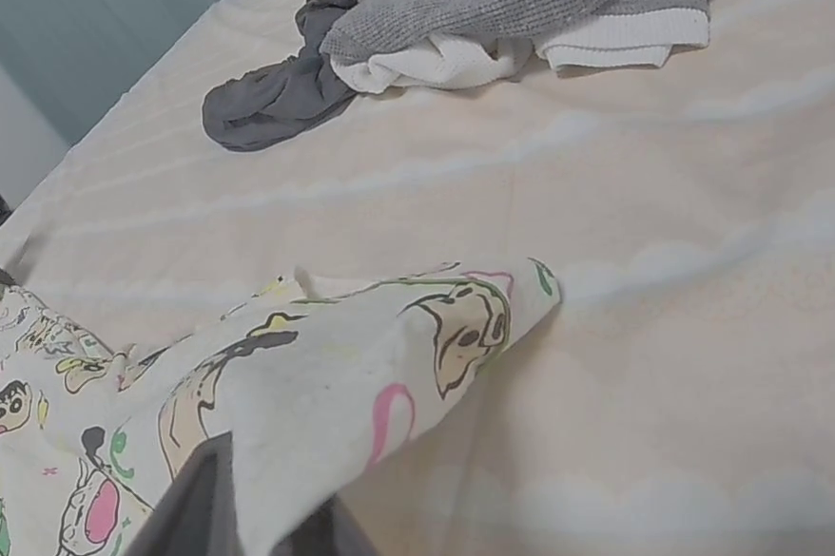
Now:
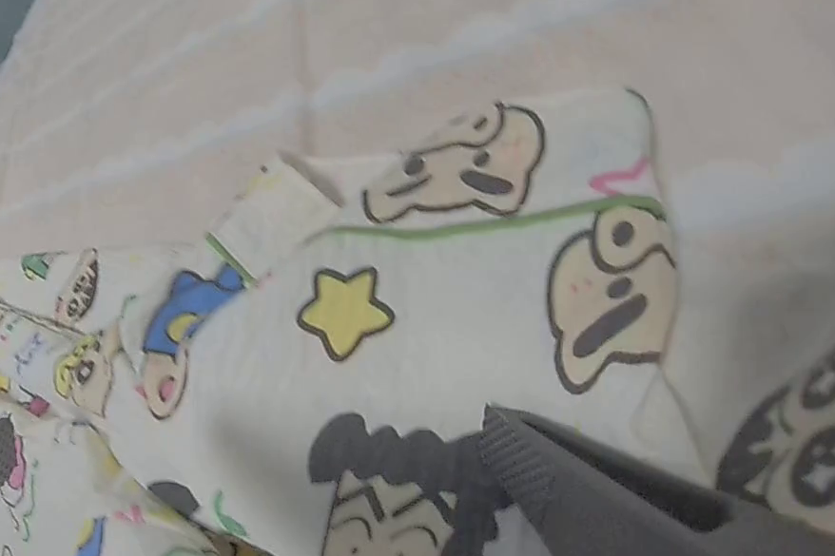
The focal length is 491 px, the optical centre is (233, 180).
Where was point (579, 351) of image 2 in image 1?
moved
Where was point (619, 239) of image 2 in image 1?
moved
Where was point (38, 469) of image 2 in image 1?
out of view
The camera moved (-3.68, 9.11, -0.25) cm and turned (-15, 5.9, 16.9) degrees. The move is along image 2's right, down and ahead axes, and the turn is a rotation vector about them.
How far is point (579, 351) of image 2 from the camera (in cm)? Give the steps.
In image 1: it moved, so can't triangulate
Estimated depth ≈ 7.5 cm
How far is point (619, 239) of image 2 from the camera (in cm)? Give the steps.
In image 1: it moved, so can't triangulate
Estimated depth ≈ 7.9 cm
